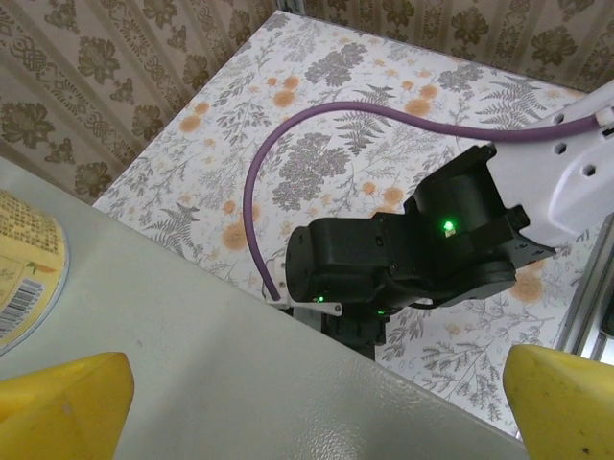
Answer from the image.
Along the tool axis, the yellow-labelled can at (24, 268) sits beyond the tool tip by 5.7 centimetres.
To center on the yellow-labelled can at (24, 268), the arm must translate left.
